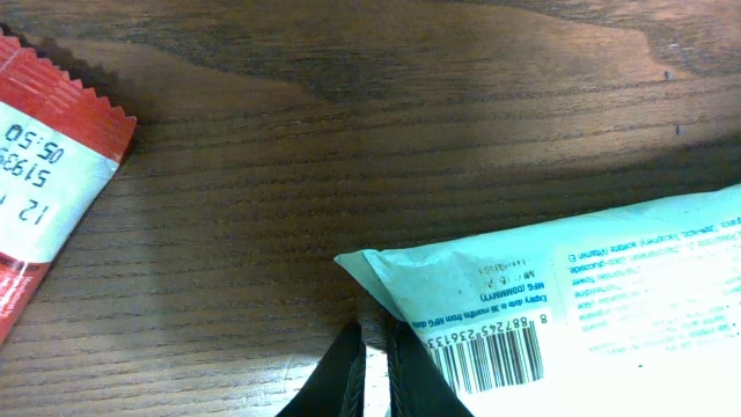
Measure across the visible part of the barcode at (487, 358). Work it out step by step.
Real size ~ 1.1 cm
Opposite edges: (482, 337), (495, 386)
Apparent size = sqrt((495 - 482)**2 + (386 - 337)**2) = 51 px
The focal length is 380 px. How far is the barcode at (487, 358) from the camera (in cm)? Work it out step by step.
Depth = focal length * real size / apparent size = 380 * 1.1 / 51 = 8.2 cm
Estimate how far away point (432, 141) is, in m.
0.086
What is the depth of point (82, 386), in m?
0.089
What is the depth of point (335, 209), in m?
0.086
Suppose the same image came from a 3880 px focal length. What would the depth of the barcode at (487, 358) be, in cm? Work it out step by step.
Depth = focal length * real size / apparent size = 3880 * 1.1 / 51 = 83.7 cm
